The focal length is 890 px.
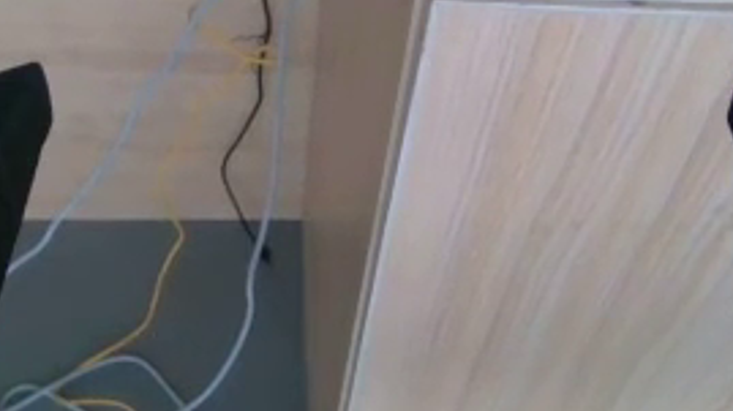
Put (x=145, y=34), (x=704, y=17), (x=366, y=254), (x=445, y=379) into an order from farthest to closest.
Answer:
(x=145, y=34) > (x=445, y=379) > (x=366, y=254) > (x=704, y=17)

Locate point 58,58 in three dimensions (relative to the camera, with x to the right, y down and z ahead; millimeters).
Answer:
(-369, -175, 1062)

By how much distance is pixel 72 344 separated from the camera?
1186 mm

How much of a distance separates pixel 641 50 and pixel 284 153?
2.724 ft

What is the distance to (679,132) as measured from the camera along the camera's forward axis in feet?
1.527

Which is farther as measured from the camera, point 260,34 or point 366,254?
point 260,34

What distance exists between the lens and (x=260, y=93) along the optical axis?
112.2 centimetres

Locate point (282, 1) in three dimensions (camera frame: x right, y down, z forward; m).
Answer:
(-0.096, -0.230, 1.009)

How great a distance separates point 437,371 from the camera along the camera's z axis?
0.664 meters

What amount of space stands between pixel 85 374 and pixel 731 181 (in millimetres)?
893

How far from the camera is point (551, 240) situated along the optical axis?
0.537m

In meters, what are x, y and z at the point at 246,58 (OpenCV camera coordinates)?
(-0.145, -0.176, 1.076)

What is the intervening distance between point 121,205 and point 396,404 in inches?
27.77

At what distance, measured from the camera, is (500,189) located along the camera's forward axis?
0.495 meters

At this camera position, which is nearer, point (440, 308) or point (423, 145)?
point (423, 145)

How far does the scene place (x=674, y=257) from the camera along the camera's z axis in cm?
55.8

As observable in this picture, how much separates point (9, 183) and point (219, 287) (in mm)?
1152

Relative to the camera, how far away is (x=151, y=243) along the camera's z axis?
127.7 cm

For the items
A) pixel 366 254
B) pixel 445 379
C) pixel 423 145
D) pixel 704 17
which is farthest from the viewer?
pixel 445 379

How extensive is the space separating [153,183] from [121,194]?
5.6cm

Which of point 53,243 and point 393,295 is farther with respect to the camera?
point 53,243

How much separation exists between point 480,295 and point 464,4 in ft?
0.798

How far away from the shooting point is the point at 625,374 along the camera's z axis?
26.82 inches
